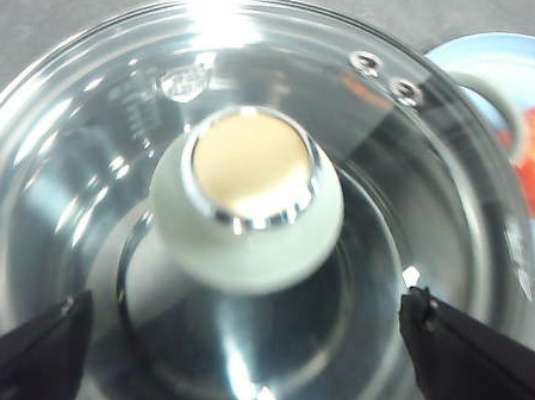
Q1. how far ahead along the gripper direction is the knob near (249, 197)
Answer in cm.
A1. About 4.6 cm.

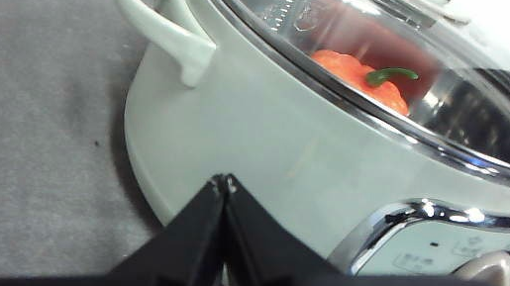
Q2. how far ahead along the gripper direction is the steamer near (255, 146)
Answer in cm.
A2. About 5.8 cm.

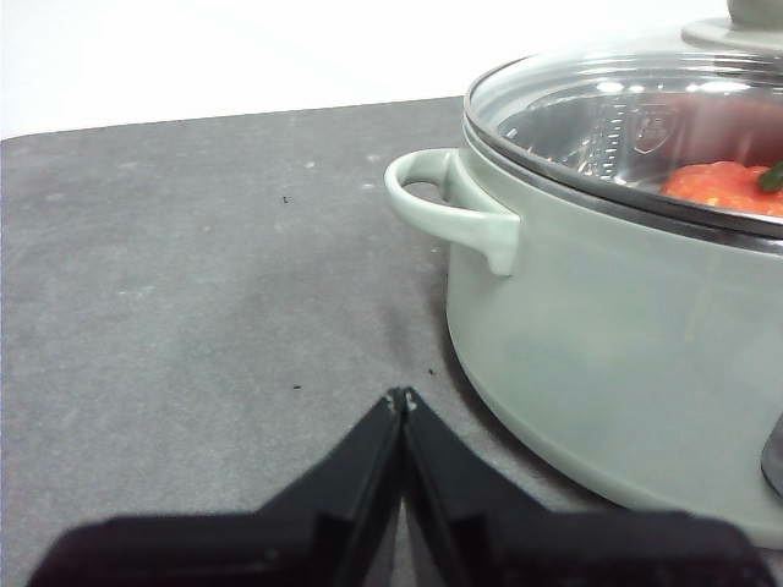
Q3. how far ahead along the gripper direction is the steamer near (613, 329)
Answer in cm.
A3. About 5.0 cm.

